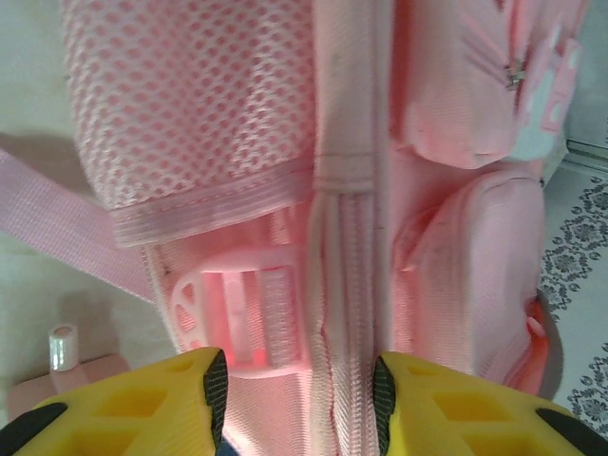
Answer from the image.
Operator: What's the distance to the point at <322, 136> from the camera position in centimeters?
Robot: The depth is 8.2 centimeters.
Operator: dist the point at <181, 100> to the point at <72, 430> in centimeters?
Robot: Best guess: 6.5 centimeters.
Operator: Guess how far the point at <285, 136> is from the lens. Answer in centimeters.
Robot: About 8.7 centimeters.
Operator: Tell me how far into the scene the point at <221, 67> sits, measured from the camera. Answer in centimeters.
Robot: Its depth is about 8.1 centimeters.
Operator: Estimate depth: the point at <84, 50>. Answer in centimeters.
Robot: About 7.5 centimeters.
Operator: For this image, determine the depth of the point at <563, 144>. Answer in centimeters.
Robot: Somewhere near 56.4 centimeters.
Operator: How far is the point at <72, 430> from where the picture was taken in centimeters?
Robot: I'd say 5.7 centimeters.
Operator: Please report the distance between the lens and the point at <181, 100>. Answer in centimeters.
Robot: It's about 8.2 centimeters away.
